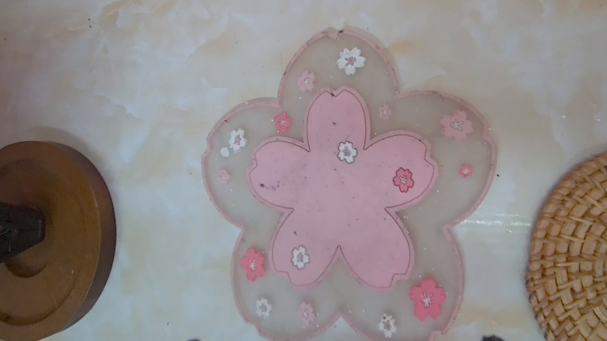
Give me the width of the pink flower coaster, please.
Around 142 millimetres.
